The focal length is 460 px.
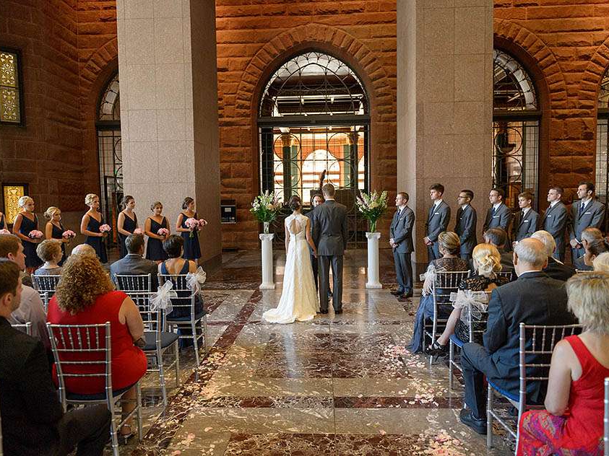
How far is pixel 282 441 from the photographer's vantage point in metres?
2.91

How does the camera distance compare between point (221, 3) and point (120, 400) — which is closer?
point (120, 400)

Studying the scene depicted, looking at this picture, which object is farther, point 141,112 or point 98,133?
point 98,133

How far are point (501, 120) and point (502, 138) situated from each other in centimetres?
44

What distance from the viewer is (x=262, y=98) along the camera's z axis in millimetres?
12498

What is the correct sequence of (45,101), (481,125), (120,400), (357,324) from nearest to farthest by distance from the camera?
(120,400) → (357,324) → (481,125) → (45,101)

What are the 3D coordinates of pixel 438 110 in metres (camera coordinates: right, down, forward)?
(2.22, -1.96, 7.73)

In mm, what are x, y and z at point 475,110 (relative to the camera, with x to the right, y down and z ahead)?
(2834, -1944, 7712)

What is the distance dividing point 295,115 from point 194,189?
496cm

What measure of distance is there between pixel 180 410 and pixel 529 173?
36.6 feet

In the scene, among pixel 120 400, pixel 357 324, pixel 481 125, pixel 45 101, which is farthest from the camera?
pixel 45 101

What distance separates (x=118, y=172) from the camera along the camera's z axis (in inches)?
493

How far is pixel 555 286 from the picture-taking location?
2524 millimetres

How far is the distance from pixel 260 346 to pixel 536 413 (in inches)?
119

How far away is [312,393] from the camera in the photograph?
3.60 m

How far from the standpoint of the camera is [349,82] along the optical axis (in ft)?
40.5

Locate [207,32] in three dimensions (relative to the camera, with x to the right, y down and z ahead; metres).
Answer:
(-1.93, -3.90, 9.22)

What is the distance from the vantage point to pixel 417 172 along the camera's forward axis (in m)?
7.76

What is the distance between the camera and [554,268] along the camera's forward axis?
310 centimetres

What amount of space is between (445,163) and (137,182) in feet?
17.7

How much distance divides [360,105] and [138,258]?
9.33 m

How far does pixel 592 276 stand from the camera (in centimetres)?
193
